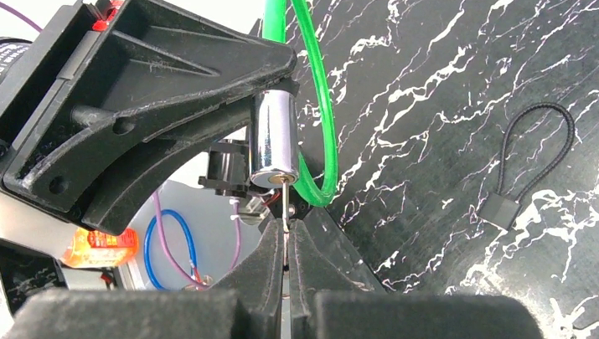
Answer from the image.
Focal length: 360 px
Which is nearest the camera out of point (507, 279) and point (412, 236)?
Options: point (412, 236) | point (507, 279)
point (507, 279)
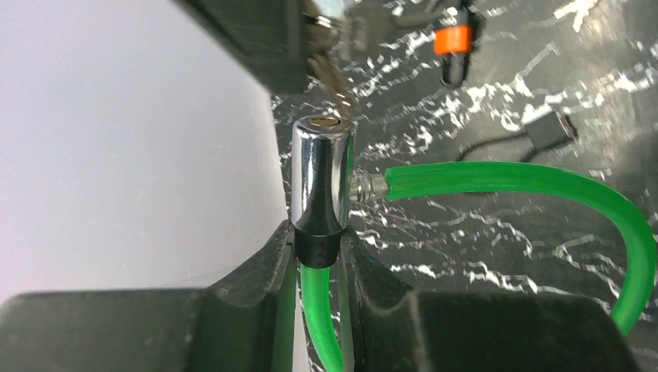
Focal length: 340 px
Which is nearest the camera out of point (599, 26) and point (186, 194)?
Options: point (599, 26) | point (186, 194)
point (599, 26)
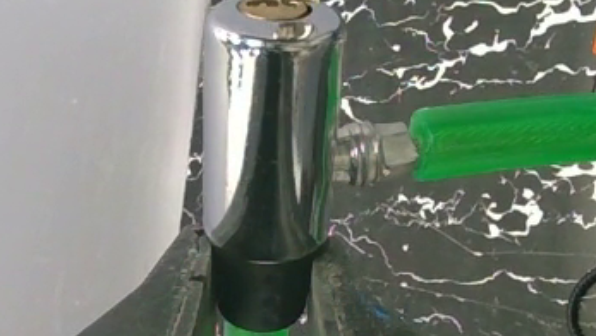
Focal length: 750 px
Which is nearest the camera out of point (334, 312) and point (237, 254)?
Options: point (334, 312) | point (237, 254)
point (334, 312)
